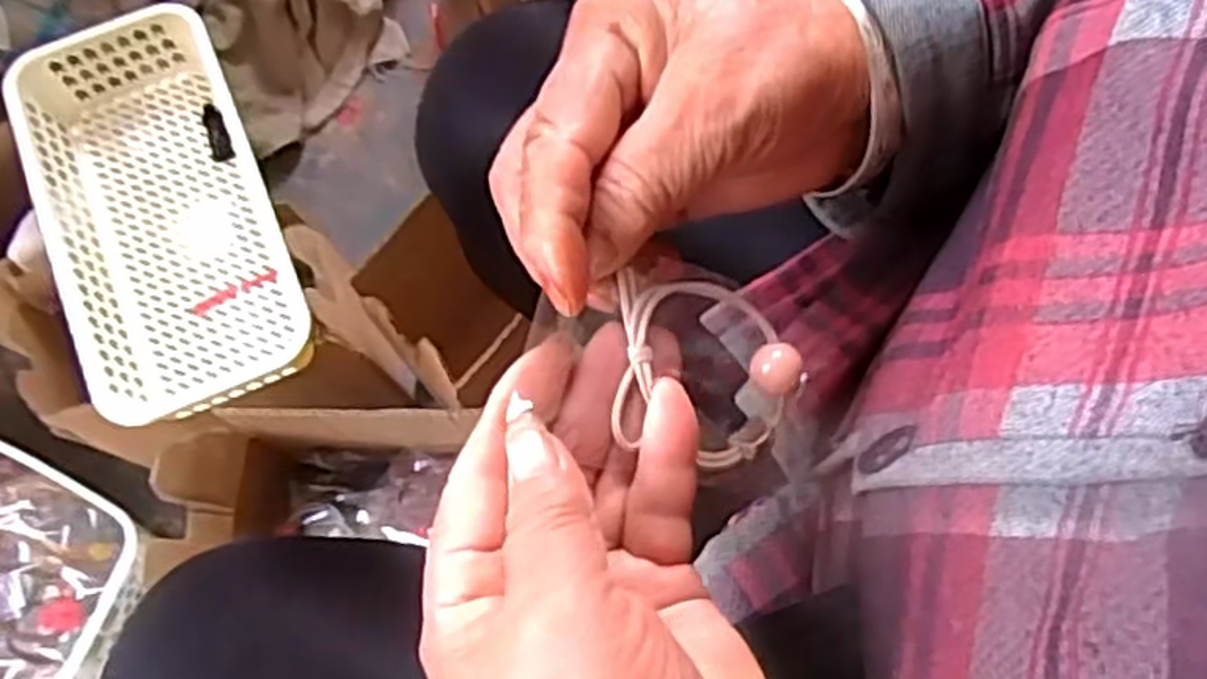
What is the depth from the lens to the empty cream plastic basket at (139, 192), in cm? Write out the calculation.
Edge pixels: (90, 26), (217, 406)
Physical size across the view ≈ 25.5 cm
Apparent size = √((217 - 90)² + (406 - 26)²) = 401 px
Focal length ≈ 980 px
Distance = focal length × physical size / apparent size = 980 × 25.5 / 401 = 62.3 cm
